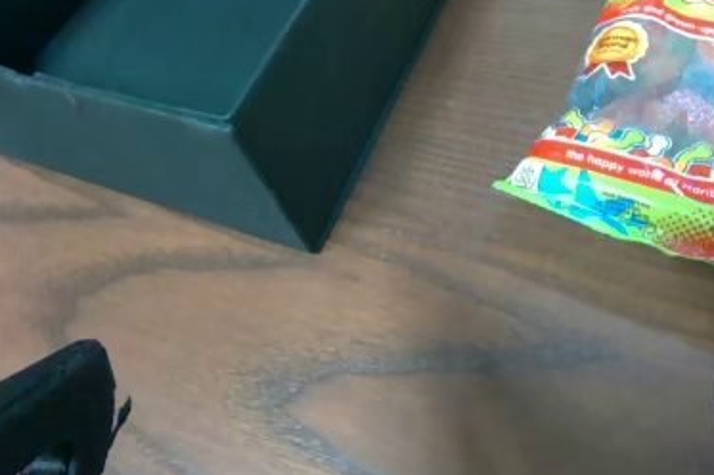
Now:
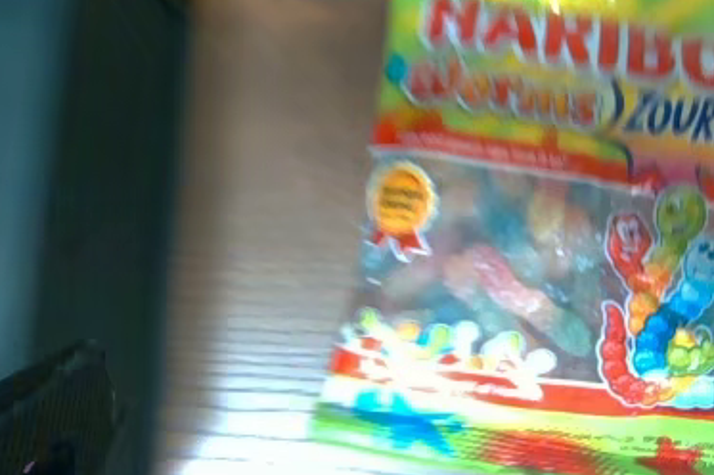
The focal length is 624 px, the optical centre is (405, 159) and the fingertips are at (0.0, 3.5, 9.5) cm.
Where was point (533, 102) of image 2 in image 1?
out of view
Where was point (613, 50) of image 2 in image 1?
out of view
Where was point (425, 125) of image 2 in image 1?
[647, 1]
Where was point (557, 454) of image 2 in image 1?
out of view
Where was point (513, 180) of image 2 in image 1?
out of view
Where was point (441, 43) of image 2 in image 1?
out of view
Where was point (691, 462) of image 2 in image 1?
out of view
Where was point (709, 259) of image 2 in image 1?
out of view
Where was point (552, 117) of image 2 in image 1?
out of view
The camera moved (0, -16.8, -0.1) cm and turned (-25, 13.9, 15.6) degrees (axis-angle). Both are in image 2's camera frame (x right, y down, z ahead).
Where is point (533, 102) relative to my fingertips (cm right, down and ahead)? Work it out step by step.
Match in image 1: out of view, so can't triangulate
Depth by eye ≈ 21.0 cm
Right of the camera = (x - centre x) * depth / focal length = (533 - 405) * 21.0 / 624 = 4.3 cm
Down from the camera = (y - centre y) * depth / focal length = (102 - 159) * 21.0 / 624 = -1.9 cm
Offset = (right, down, depth) - fingertips = (4.3, -1.9, 21.0) - (0.0, 3.5, 9.5) = (4.3, -5.4, 11.5) cm
Between the fingers? no
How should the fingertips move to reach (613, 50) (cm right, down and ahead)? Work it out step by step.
Match in image 1: out of view, so can't triangulate
Depth by eye ≈ 21.3 cm
Right of the camera = (x - centre x) * depth / focal length = (613 - 405) * 21.3 / 624 = 7.1 cm
Down from the camera = (y - centre y) * depth / focal length = (50 - 159) * 21.3 / 624 = -3.7 cm
Offset = (right, down, depth) - fingertips = (7.1, -3.7, 21.3) - (0.0, 3.5, 9.5) = (7.1, -7.2, 11.8) cm
Between the fingers? no
